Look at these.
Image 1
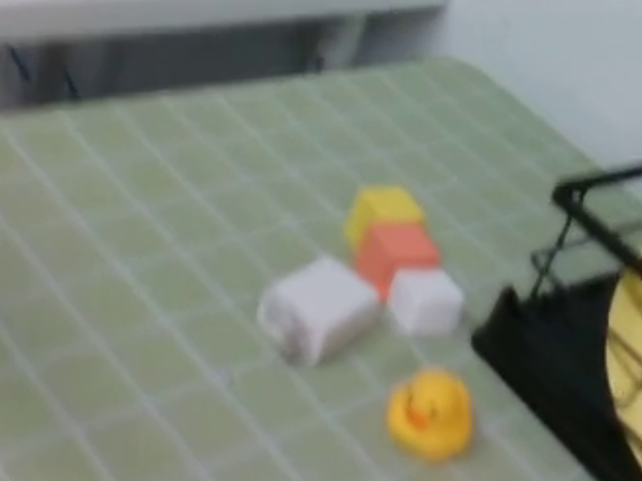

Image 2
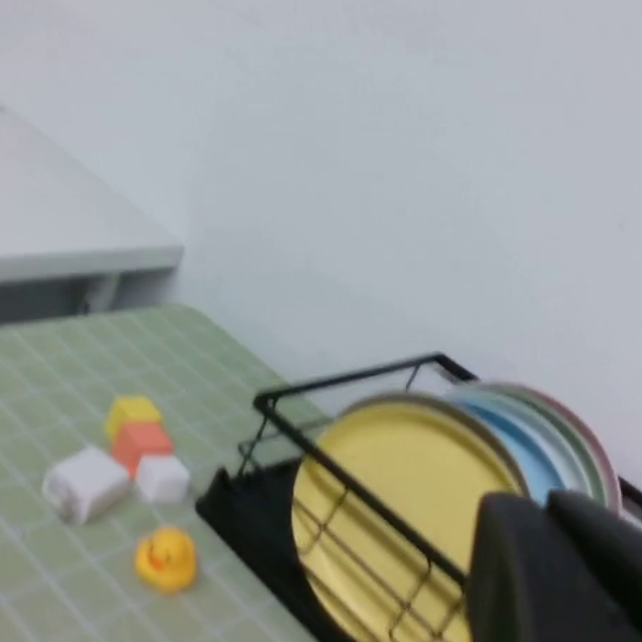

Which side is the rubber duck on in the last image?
left

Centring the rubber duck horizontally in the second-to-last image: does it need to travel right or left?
left

